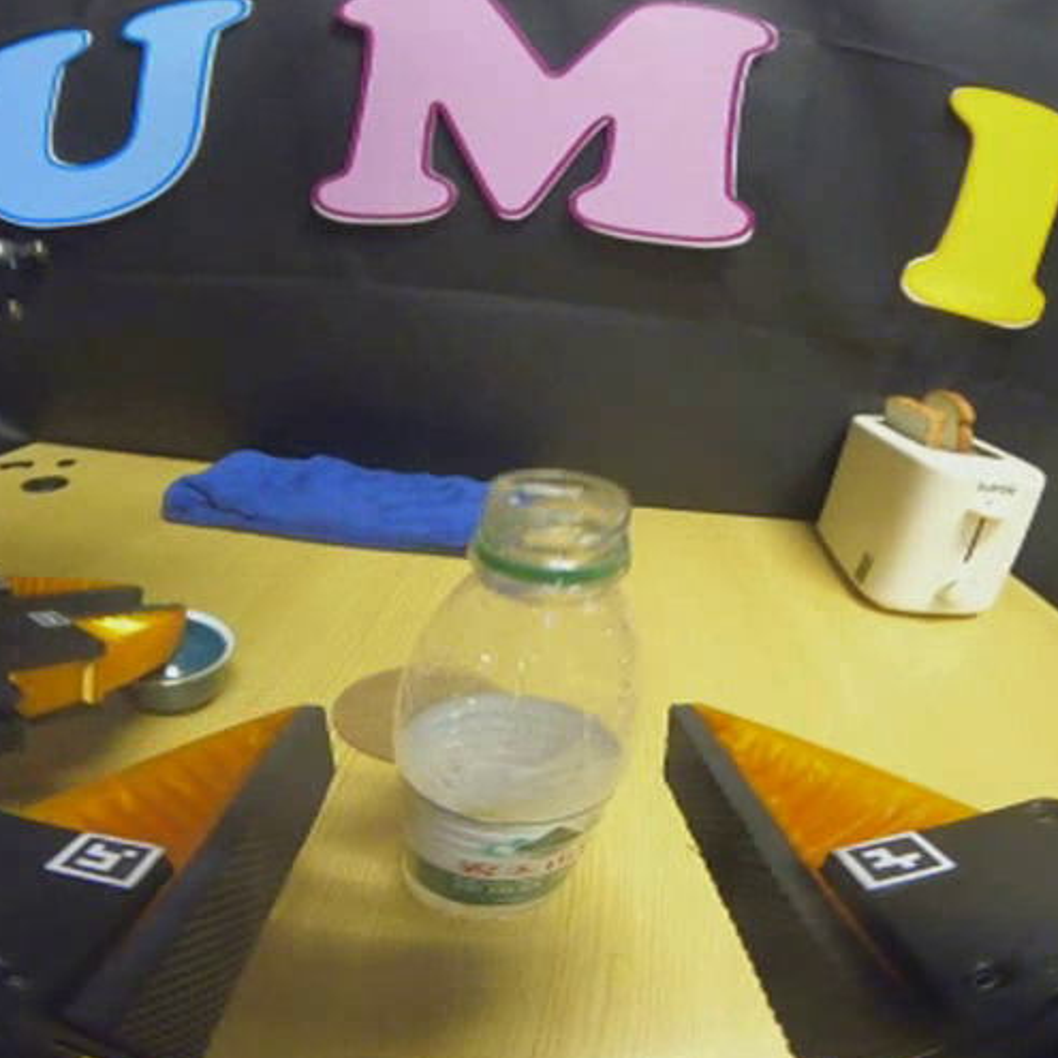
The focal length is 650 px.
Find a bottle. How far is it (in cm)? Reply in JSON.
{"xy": [511, 699], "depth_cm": 14.6}
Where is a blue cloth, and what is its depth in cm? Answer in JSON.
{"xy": [293, 496], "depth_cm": 55.5}
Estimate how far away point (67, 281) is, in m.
0.521
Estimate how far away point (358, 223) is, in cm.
48.8
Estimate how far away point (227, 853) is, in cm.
7.8
